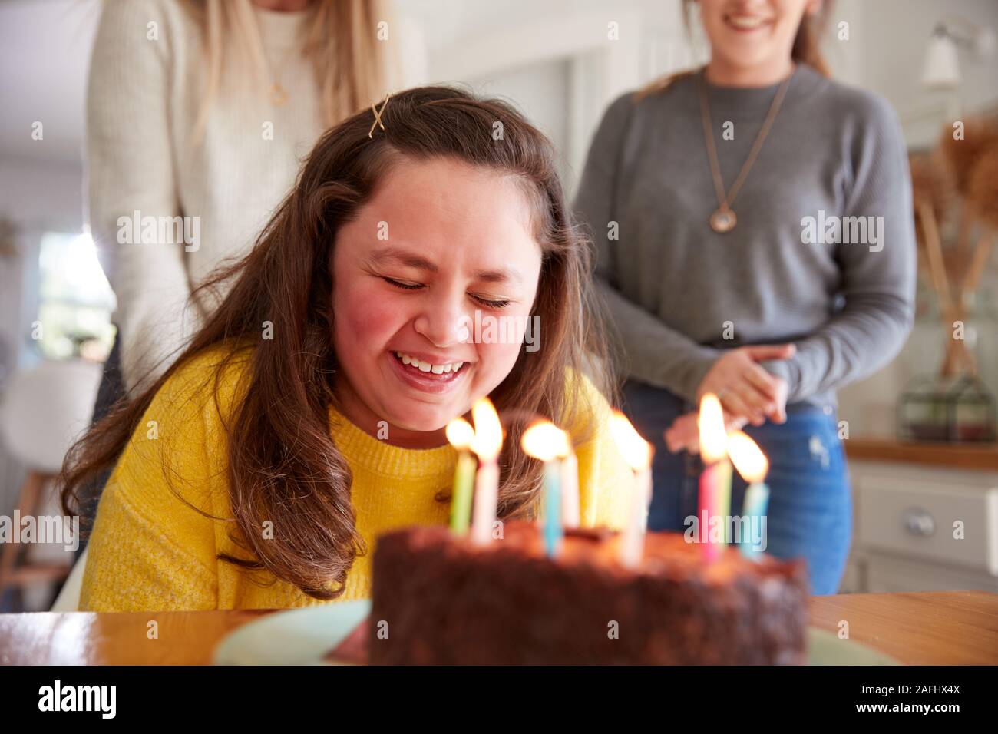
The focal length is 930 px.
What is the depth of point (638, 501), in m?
0.466
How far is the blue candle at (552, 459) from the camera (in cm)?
46.6
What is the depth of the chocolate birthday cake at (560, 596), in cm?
43.6
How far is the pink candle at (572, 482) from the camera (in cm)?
56.4
